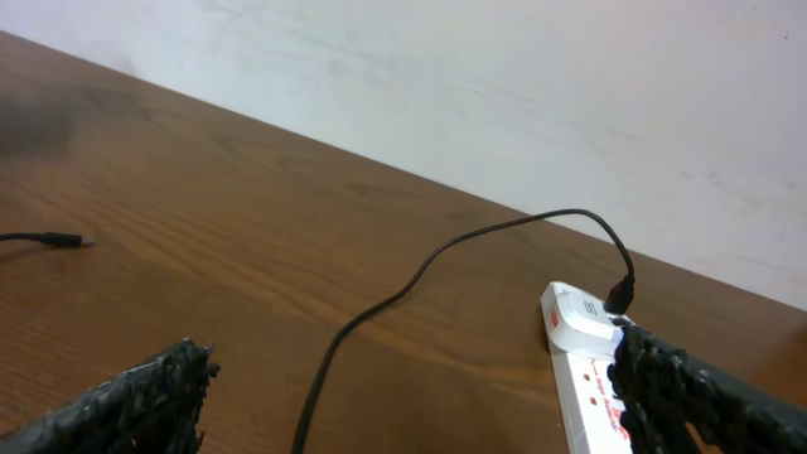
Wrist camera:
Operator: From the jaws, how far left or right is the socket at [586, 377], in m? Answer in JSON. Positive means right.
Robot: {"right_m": 0.142}
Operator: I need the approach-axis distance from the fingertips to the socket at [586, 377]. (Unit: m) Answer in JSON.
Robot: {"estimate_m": 0.163}
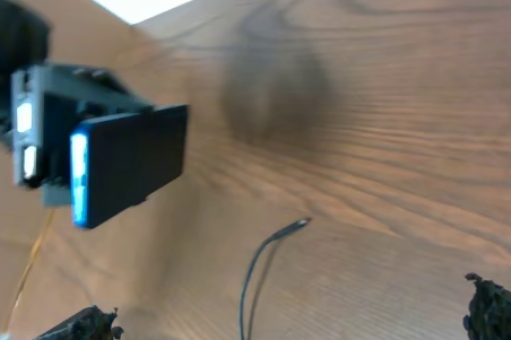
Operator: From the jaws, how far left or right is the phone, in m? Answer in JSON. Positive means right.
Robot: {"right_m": -0.113}
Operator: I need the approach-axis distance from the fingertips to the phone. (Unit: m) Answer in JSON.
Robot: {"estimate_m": 0.188}
